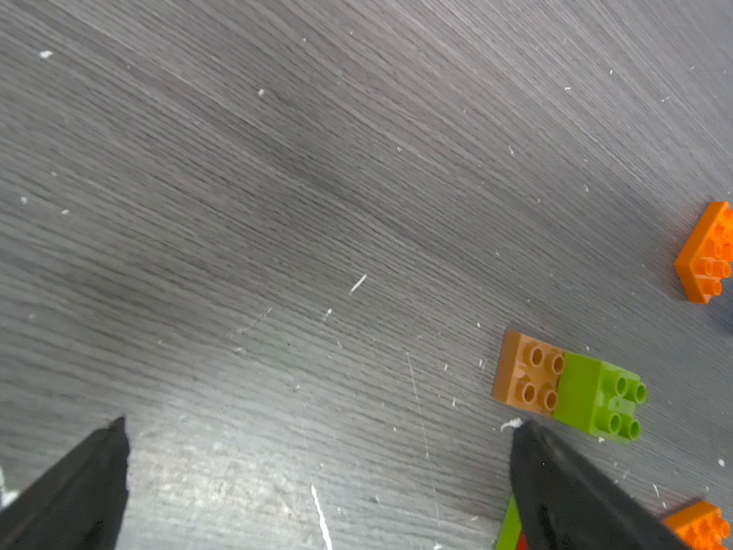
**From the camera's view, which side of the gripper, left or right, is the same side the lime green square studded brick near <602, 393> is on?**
right

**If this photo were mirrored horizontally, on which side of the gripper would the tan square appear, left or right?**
left

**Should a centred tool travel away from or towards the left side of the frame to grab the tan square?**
away from

